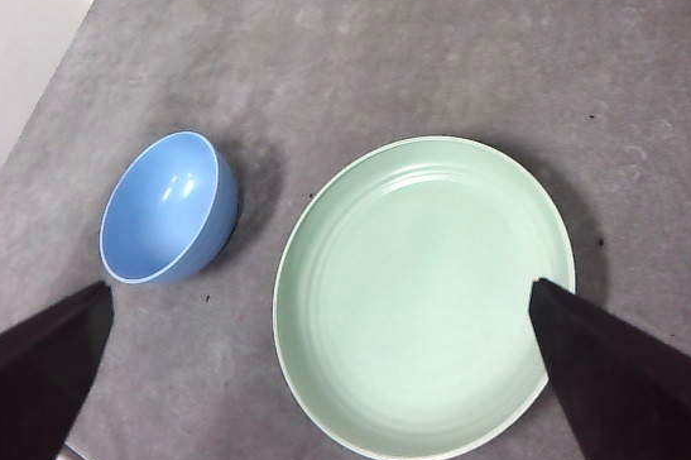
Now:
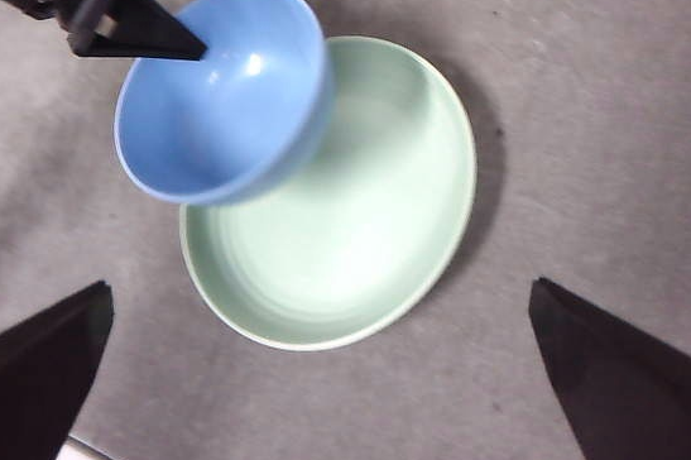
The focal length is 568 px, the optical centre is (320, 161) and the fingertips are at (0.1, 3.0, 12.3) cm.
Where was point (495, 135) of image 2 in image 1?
[596, 245]
